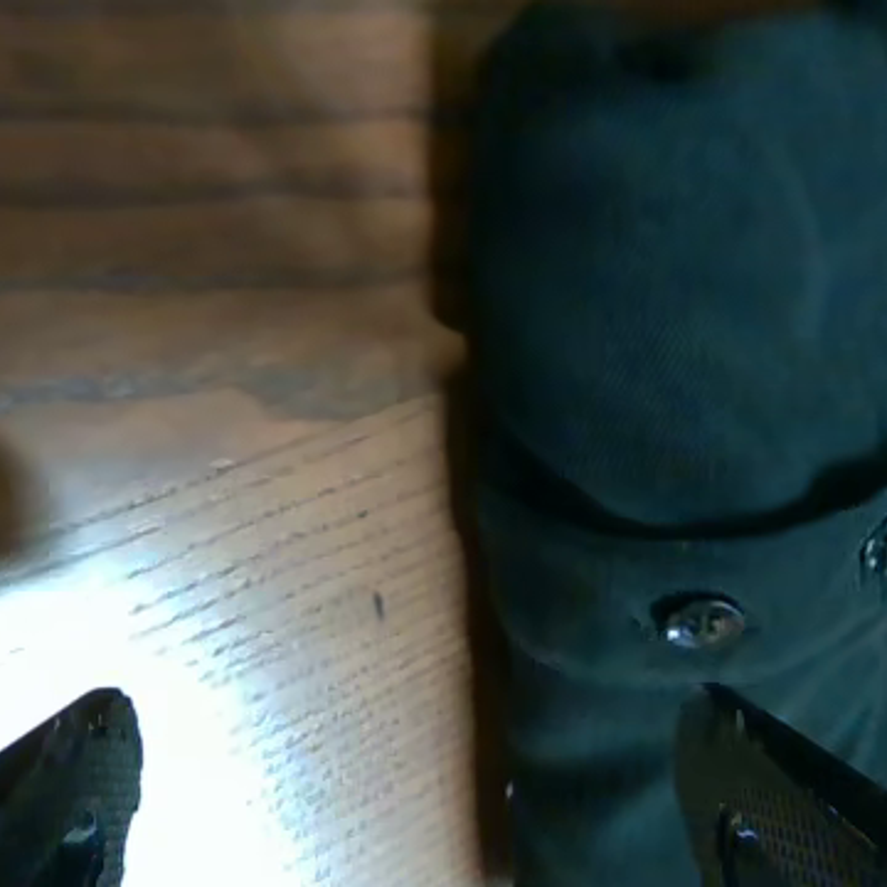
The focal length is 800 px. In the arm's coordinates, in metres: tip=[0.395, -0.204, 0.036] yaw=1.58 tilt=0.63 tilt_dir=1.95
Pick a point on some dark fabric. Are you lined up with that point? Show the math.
Dark fabric: at (745, 237)
Spot straight below the gripper: (247, 592)
Error right in the picture ≈ 0.056 m
Error up in the picture ≈ 0.057 m
Picture right, in the arm's axes = (cos(yaw), sin(yaw)) = (cos(1.58), sin(1.58)) = (-0.009, 1.000)
Picture up, in the arm's axes = (-sin(yaw), cos(yaw)) = (-1.000, -0.009)
Move = error right · picture right + error up · picture up = 0.056 · (-0.009, 1.000) + 0.057 · (-1.000, -0.009) = (-0.058, 0.055) m
Target = tip + move = (0.395, -0.204) + (-0.058, 0.055) = (0.337, -0.149) m
Distance to move = √((-0.058)² + 0.055²) = 0.080 m
Lined up (within 0.02 m)? 0.080 ≥ 0.02, so no
